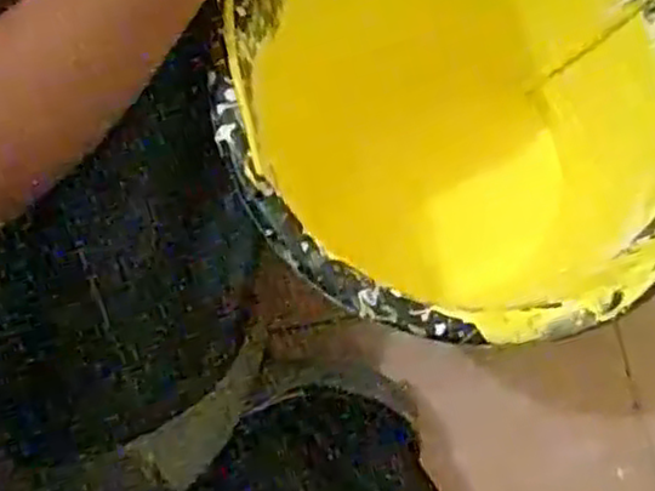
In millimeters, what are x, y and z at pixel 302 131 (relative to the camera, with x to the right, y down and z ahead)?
(-20, -93, 680)

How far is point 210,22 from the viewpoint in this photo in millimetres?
425

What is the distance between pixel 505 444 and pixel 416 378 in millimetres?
78

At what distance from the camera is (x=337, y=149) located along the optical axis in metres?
0.680

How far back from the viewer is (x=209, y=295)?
0.462 metres

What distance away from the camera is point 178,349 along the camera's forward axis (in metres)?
0.456

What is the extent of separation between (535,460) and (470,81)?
27.8 centimetres

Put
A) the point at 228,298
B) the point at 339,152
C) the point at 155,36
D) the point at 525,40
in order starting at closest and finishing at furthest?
the point at 155,36
the point at 228,298
the point at 525,40
the point at 339,152

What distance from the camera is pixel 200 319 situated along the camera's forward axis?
0.460 m

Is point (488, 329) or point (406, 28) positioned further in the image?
point (406, 28)

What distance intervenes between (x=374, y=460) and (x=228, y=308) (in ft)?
0.407

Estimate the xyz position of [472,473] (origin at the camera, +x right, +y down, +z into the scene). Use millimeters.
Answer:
(102, 158, 593)

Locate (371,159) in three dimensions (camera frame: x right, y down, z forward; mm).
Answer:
(36, -70, 675)

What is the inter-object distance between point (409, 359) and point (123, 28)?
311 millimetres

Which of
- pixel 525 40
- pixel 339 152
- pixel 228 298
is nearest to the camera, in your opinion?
pixel 228 298

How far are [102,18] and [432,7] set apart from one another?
27.5cm

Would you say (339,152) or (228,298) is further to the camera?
(339,152)

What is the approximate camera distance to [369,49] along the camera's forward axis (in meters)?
0.636

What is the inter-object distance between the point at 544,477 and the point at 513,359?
0.084m

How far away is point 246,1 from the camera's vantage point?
0.451 metres

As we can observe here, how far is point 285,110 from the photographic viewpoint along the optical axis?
0.675 m

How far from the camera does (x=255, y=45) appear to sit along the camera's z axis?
0.462 m
